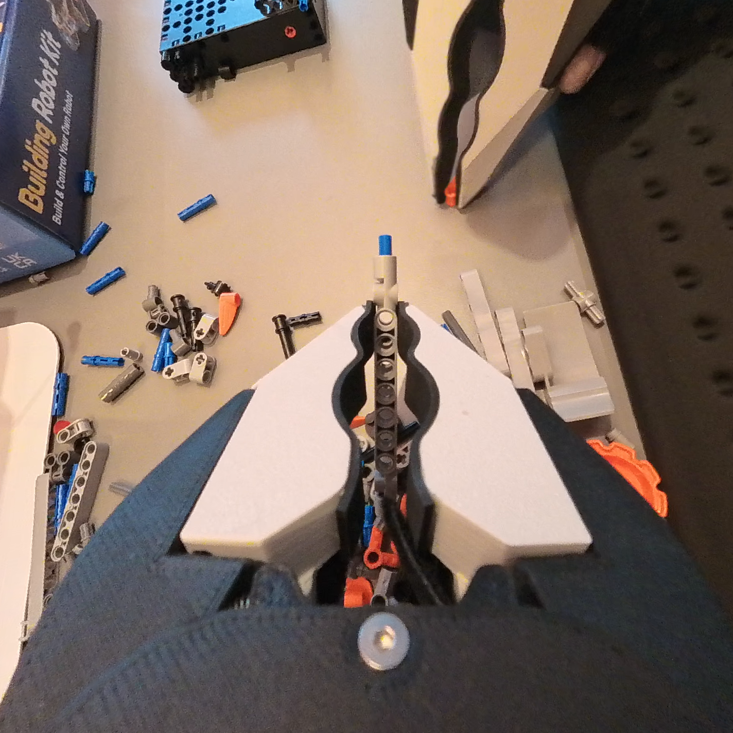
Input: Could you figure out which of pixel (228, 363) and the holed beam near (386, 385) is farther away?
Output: Pixel (228, 363)
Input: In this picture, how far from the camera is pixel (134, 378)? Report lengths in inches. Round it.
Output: ~9in
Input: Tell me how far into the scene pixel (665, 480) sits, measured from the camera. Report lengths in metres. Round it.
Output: ~0.15m
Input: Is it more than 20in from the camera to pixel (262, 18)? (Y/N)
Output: N
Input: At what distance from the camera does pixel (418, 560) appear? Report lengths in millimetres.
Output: ~105mm
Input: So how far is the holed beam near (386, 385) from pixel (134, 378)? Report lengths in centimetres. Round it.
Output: ~16cm
